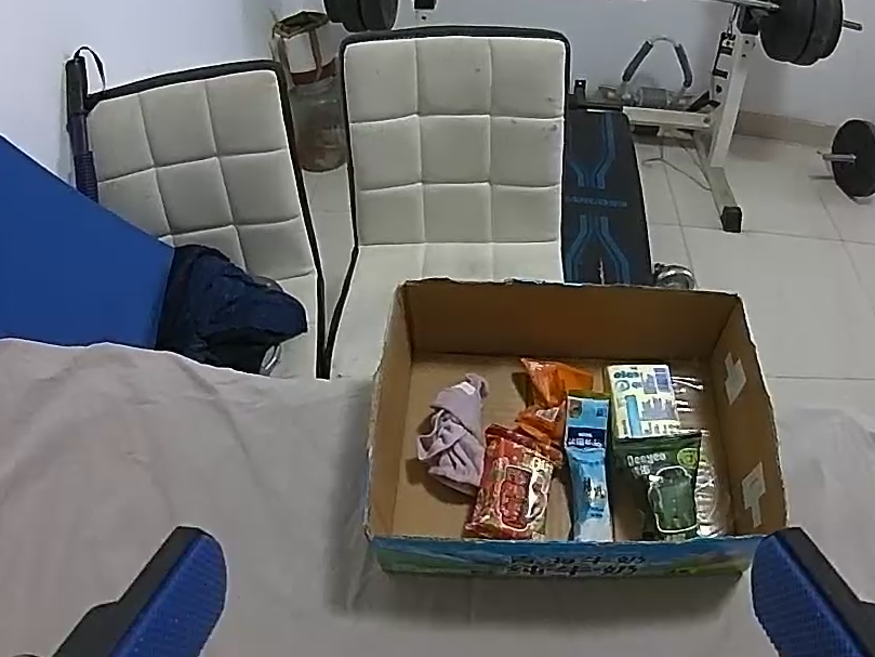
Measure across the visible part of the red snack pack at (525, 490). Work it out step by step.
True size ≈ 6.2 cm
Edges: (480, 480), (550, 496)
Size in the image = √((550 − 480)² + (496 − 480)²) = 72 px
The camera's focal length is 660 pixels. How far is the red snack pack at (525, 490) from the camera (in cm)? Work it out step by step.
Depth = focal length × true size / size in the image = 660 × 6.2 / 72 = 56.8 cm
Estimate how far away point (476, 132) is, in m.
1.12
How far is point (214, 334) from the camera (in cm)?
104.0
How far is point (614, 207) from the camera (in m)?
1.74
